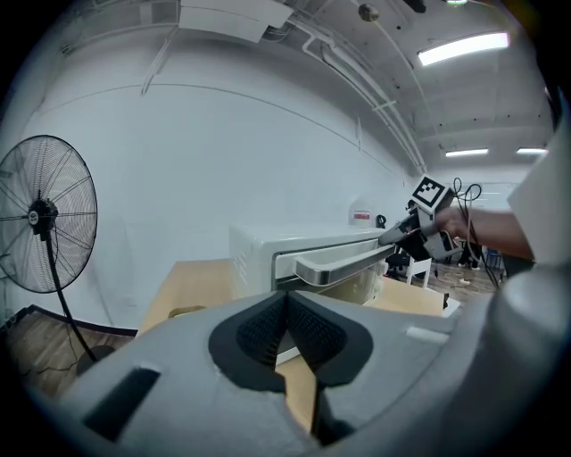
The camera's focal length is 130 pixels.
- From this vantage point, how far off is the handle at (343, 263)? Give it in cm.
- About 15cm.
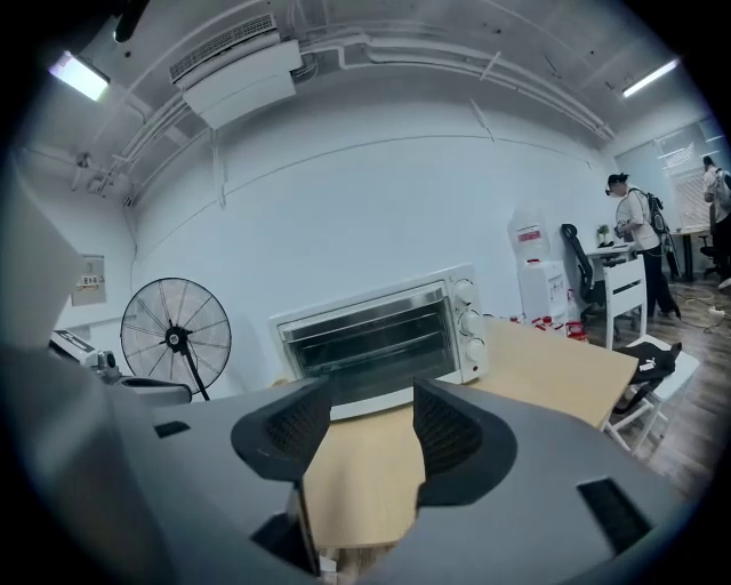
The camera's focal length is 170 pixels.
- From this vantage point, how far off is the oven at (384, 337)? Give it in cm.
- About 35cm.
